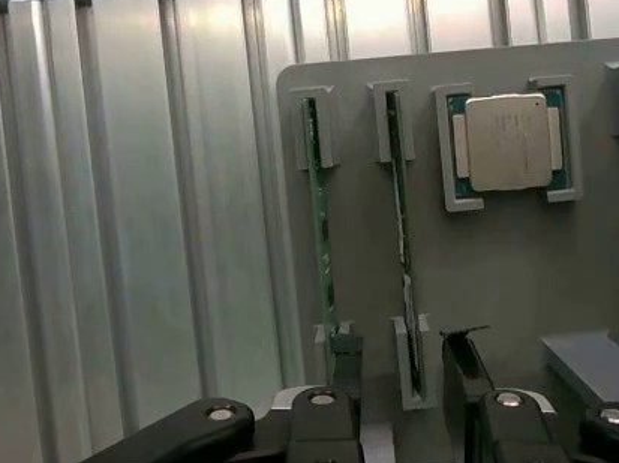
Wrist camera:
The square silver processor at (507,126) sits 26.8 centimetres from the camera.
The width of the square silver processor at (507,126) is 3.7 centimetres.
